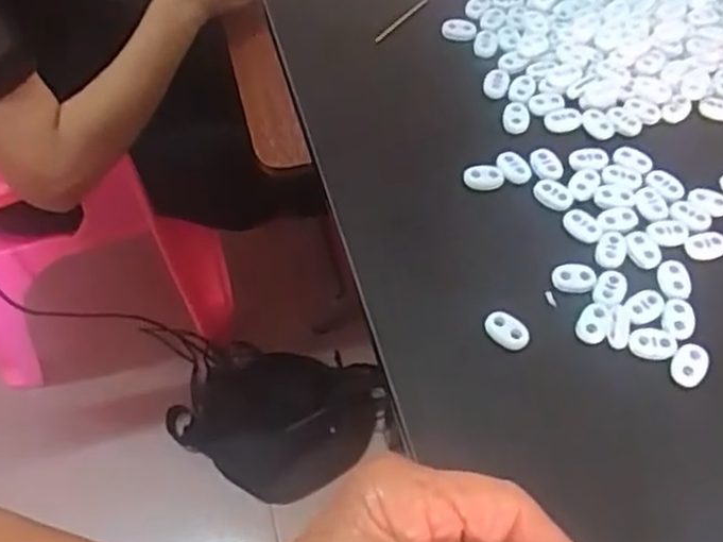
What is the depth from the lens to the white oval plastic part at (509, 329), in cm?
36.0
